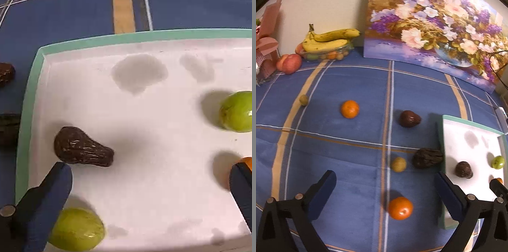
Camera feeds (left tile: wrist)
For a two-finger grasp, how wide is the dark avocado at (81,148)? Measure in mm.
Probably around 27 mm.

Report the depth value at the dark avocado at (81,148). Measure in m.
Depth: 0.179 m.

